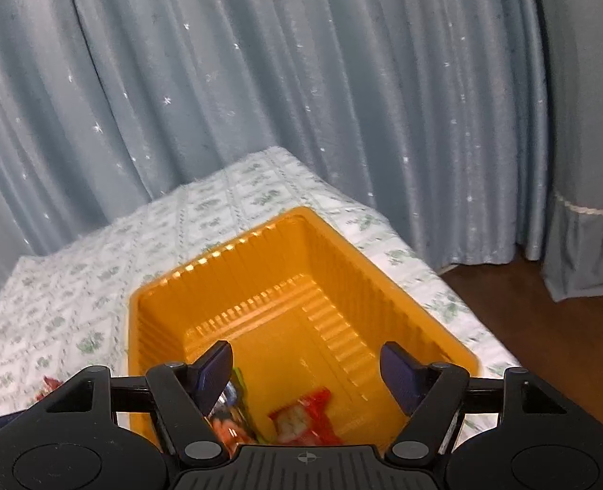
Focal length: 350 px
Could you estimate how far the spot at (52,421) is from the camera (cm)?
5.4
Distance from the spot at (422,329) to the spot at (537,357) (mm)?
1079
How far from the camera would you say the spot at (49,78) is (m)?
0.588
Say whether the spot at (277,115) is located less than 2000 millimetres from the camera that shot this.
Yes
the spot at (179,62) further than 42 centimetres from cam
Yes
